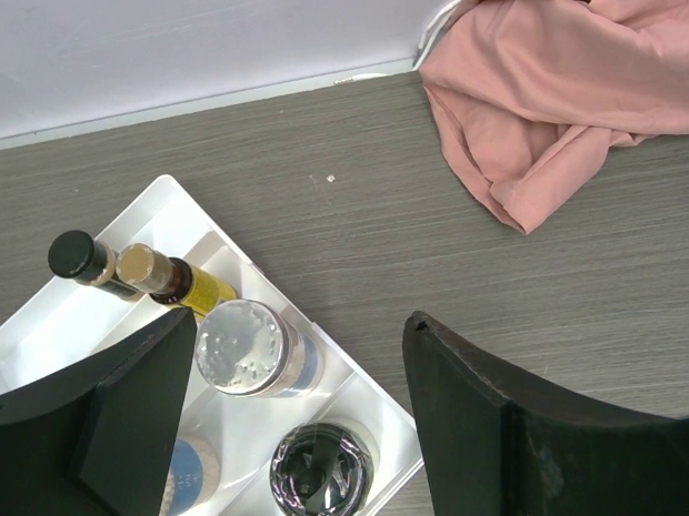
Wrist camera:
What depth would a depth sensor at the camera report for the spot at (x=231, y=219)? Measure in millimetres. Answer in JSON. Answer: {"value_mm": 476}
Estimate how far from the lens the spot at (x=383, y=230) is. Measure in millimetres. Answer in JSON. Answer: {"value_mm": 453}
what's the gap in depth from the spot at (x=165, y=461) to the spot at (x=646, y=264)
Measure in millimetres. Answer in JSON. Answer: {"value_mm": 299}
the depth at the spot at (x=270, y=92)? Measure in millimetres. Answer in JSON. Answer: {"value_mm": 517}
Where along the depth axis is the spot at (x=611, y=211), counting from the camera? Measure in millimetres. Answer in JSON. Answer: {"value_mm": 433}
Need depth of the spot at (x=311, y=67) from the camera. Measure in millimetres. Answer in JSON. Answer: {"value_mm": 520}
